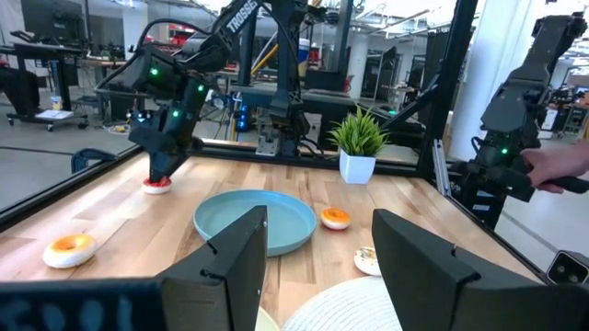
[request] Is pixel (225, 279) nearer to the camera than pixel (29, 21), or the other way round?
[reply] pixel (225, 279)
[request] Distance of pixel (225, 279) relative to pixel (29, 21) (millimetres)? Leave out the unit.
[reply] 4652
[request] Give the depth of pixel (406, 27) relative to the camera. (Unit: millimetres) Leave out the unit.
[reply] 3634
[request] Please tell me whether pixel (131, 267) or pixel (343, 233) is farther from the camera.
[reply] pixel (343, 233)
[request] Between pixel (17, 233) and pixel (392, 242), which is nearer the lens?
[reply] pixel (392, 242)
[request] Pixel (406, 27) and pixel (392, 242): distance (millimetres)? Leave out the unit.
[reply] 4170
